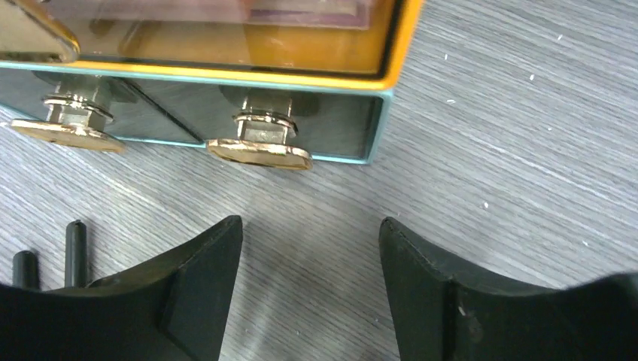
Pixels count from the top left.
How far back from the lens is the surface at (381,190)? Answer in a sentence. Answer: Measured from the camera, the surface at (381,190) is 15.6 cm away.
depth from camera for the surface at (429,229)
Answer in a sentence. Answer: In this image, the depth of the surface at (429,229) is roughly 15.0 cm.
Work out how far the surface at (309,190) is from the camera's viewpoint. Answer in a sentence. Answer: Measured from the camera, the surface at (309,190) is 15.8 cm away.
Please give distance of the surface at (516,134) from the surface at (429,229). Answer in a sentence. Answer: Taking depth into account, the surface at (516,134) and the surface at (429,229) are 6.3 cm apart.
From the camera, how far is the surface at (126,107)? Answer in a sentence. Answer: The distance from the camera to the surface at (126,107) comes out to 12.3 cm.
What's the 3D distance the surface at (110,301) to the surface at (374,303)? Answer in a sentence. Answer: A straight line from the surface at (110,301) to the surface at (374,303) would be 11.4 cm long.
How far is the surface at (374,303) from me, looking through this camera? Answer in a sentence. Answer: The range from the camera to the surface at (374,303) is 14.5 cm.
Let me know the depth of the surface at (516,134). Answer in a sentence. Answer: From where the picture was taken, the surface at (516,134) is about 15.6 cm away.
